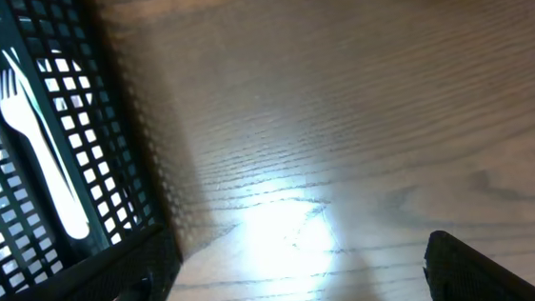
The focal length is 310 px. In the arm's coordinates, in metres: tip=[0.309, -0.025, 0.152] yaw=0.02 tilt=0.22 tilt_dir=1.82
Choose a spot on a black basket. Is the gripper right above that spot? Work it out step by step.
Black basket: pixel (52, 130)
Spot straight below the gripper: (308, 138)
Error right in the image ≈ -0.145 m
Error up in the image ≈ 0.021 m
Image right, in the arm's axes = (cos(yaw), sin(yaw)) = (cos(0.02), sin(0.02)) = (1.000, 0.020)
Image up, in the arm's axes = (-sin(yaw), cos(yaw)) = (-0.020, 1.000)
Move = error right · image right + error up · image up = -0.145 · (1.000, 0.020) + 0.021 · (-0.020, 1.000) = (-0.145, 0.018) m
Target = tip + move = (0.309, -0.025) + (-0.145, 0.018) = (0.164, -0.007) m
Distance to move = √((-0.145)² + 0.018²) = 0.146 m
Lined up (within 0.02 m)? 0.146 ≥ 0.02, so no
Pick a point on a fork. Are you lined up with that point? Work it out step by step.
Fork: pixel (38, 150)
Spot straight below the gripper: (308, 138)
Error right in the image ≈ -0.236 m
Error up in the image ≈ -0.012 m
Image right, in the arm's axes = (cos(yaw), sin(yaw)) = (cos(0.02), sin(0.02)) = (1.000, 0.020)
Image up, in the arm's axes = (-sin(yaw), cos(yaw)) = (-0.020, 1.000)
Move = error right · image right + error up · image up = -0.236 · (1.000, 0.020) + (-0.012) · (-0.020, 1.000) = (-0.236, -0.017) m
Target = tip + move = (0.309, -0.025) + (-0.236, -0.017) = (0.073, -0.042) m
Distance to move = √((-0.236)² + (-0.017)²) = 0.237 m
Lined up (within 0.02 m)? 0.237 ≥ 0.02, so no
